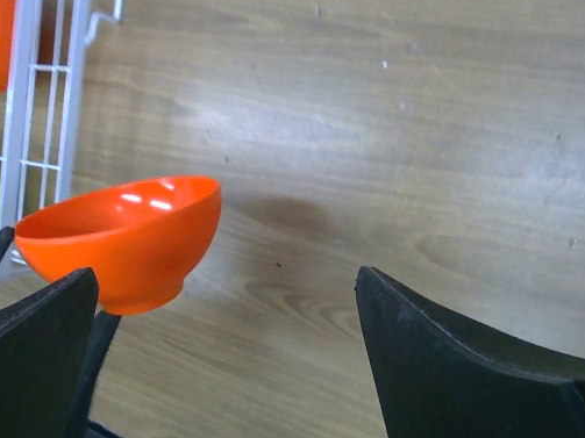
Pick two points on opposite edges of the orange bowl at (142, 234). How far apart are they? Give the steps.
True size ≈ 8.7 cm
Edges: (32, 268), (214, 232)
Apparent size = √((214 − 32)² + (268 − 232)²) = 186 px
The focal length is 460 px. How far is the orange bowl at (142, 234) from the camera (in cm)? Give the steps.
Distance from the camera = focal length × true size / apparent size = 460 × 8.7 / 186 = 21.5 cm
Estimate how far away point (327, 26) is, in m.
0.340
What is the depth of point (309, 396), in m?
0.360
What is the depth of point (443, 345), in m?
0.084
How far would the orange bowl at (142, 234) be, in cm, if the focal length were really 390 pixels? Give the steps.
Distance from the camera = focal length × true size / apparent size = 390 × 8.7 / 186 = 18.2 cm
